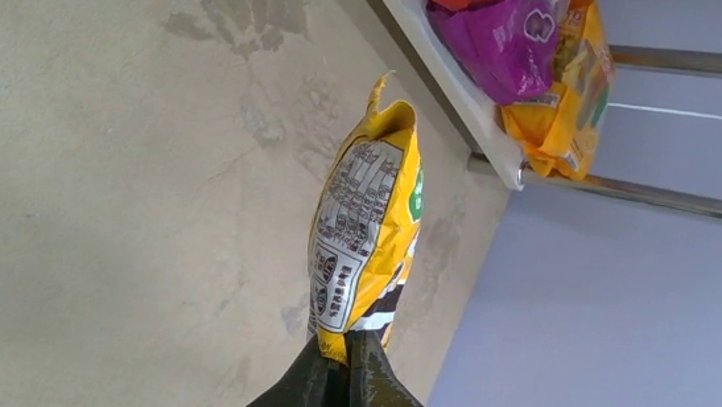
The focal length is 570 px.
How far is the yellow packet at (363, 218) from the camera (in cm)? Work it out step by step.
Physical size ≈ 2.2 cm
Opposite edges: (317, 208), (419, 232)
Apparent size = √((419 - 317)² + (232 - 208)²) = 105 px
Depth = focal length · physical size / apparent size = 570 · 2.2 / 105 = 11.9 cm
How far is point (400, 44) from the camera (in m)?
0.50
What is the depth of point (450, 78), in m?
0.46
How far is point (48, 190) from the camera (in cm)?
28.7
